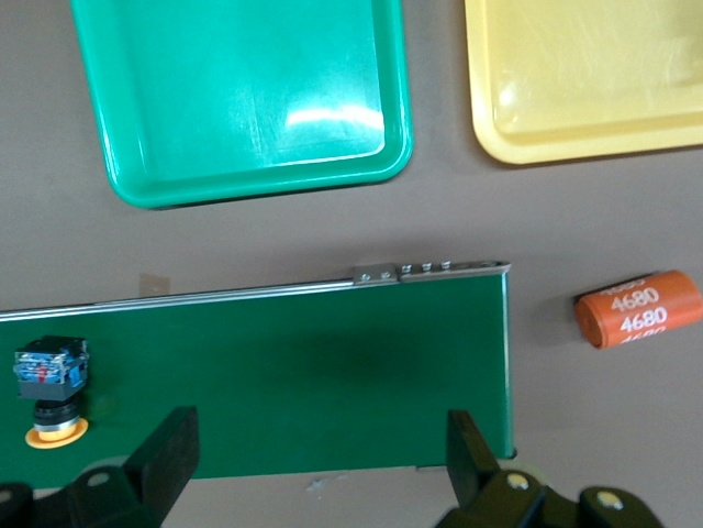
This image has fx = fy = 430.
- Is the right half of the image free of the part of the green tray seen at <225, 99>?
- yes
- If the yellow tray seen at <594, 77> were pushed a little toward the left edge of the frame, would it get farther from the centre?
- no
